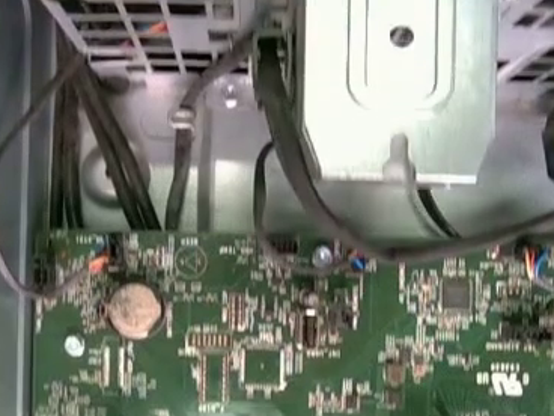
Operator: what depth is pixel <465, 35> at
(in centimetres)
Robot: About 15.6 centimetres.
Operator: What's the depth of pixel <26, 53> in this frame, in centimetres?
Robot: About 22.1 centimetres.
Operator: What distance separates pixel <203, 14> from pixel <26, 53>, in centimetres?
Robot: About 7.8 centimetres.
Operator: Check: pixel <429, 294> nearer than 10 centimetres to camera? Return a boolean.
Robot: False
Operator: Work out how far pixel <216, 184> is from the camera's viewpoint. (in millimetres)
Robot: About 245 millimetres.
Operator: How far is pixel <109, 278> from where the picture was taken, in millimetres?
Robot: About 223 millimetres.
